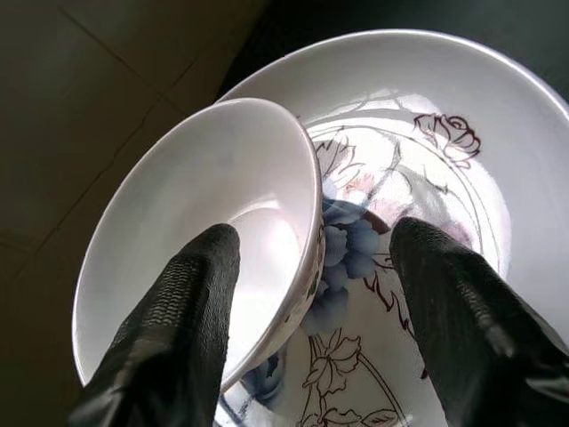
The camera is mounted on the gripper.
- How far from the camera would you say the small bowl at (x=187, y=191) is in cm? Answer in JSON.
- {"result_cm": 18.8}
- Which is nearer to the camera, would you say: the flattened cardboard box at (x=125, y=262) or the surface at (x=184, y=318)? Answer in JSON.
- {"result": null}
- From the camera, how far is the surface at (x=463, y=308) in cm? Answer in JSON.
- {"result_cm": 6.6}
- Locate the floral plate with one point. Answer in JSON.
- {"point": [426, 177]}
